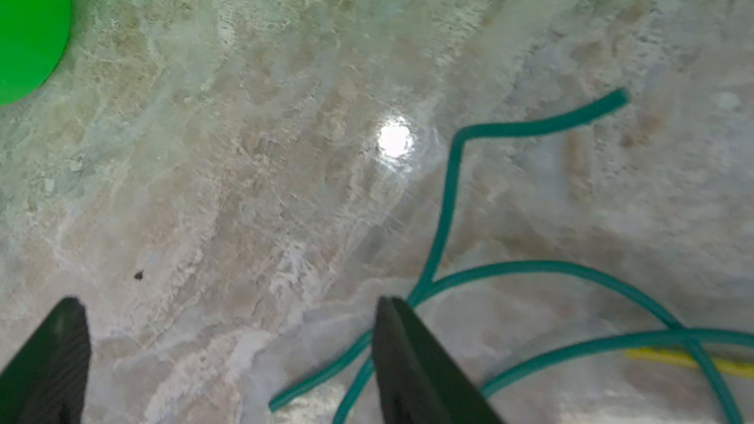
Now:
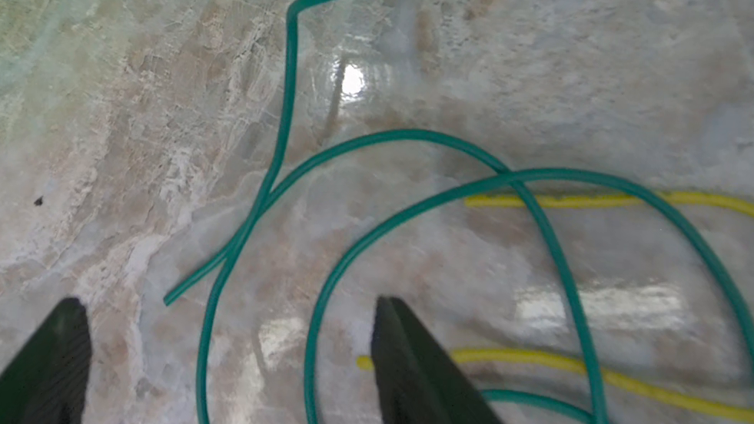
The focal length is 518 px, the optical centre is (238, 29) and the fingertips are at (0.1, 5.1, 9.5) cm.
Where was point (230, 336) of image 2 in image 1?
out of view
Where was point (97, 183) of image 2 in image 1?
[202, 266]
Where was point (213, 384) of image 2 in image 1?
out of view
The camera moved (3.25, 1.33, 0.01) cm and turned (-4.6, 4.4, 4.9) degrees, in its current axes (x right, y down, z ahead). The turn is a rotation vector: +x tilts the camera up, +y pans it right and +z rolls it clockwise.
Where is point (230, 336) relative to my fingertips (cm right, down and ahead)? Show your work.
In image 1: out of view, so can't triangulate
Depth by eye ~ 17.6 cm
Right of the camera ~ -0.2 cm
Down from the camera ~ 9.8 cm
Offset = (right, down, depth) - fingertips = (-0.2, 9.8, 17.6) - (0.1, 5.1, 9.5) = (-0.3, 4.7, 8.1) cm
Between the fingers? no
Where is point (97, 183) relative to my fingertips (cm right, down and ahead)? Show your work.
In image 1: (202, 266)
Lens distortion: small
With the camera's turn undone = (202, 266) rotated by (4.6, -4.4, -4.9) degrees = (182, 223)
Parallax in x = 182 - 97 = 85 px
Pixels from centre = 182 - 238 = -56 px
Depth = (focal length * move right - pixels from centre * move ahead) / parallax = (518 * 3.25 - (-56) * 0.01) / 85 = (1683.5 - (-0.56)) / 85 = 1684.06 / 85 = 19.8 cm
Right of the camera ~ -5.4 cm
Down from the camera ~ 5.5 cm
Offset = (right, down, depth) - fingertips = (-5.4, 5.5, 19.8) - (0.1, 5.1, 9.5) = (-5.5, 0.4, 10.3) cm
Between the fingers? no
